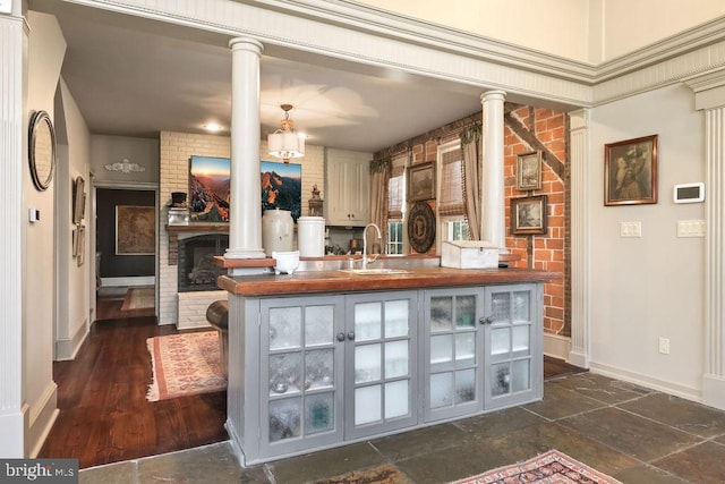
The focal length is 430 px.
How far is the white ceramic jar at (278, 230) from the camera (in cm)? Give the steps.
Edges: (270, 209), (270, 256)
True size: about 33.5 cm
Size in the image = 256 - 209 = 47 px
Depth = focal length * true size / size in the image = 430 * 33.5 / 47 = 306.5 cm
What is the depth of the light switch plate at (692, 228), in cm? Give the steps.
Edges: (677, 228), (704, 228)
True size: about 21.2 cm
Size in the image = 704 - 677 = 27 px
Depth = focal length * true size / size in the image = 430 * 21.2 / 27 = 337.6 cm
